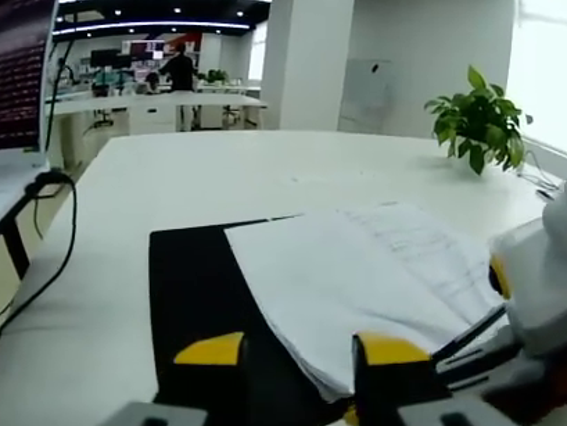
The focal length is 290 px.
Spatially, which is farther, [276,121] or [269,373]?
[276,121]

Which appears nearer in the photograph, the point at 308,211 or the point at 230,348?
the point at 230,348

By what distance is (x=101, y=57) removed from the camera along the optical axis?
4038 mm

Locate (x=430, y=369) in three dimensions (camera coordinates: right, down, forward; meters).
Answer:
(0.044, 0.049, 0.072)

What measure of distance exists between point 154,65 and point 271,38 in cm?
255.1

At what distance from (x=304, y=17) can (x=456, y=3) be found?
5.465 feet

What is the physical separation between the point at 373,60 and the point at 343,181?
10.496 feet

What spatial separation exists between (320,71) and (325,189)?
2659mm

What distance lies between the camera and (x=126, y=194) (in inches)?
19.79

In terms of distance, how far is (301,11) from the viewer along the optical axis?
95.48 inches

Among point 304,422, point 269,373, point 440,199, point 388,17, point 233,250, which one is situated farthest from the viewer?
point 388,17

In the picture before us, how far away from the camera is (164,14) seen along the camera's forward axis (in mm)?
5107

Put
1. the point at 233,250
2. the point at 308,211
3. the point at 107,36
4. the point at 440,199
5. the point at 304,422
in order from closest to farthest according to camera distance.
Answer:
the point at 304,422, the point at 233,250, the point at 308,211, the point at 440,199, the point at 107,36

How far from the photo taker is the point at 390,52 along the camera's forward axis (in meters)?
3.044

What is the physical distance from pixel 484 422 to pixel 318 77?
3.188m

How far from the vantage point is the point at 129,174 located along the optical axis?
1.994 ft

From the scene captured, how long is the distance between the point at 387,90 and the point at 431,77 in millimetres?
662

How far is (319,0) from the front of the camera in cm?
242.0

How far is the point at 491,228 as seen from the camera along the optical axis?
49.7 centimetres

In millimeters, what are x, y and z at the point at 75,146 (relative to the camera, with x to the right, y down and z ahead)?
(-2327, -706, 2586)

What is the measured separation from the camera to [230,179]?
2.016 ft

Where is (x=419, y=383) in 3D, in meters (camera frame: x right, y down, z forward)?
(0.037, 0.049, 0.065)

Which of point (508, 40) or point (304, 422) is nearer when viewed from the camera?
point (304, 422)
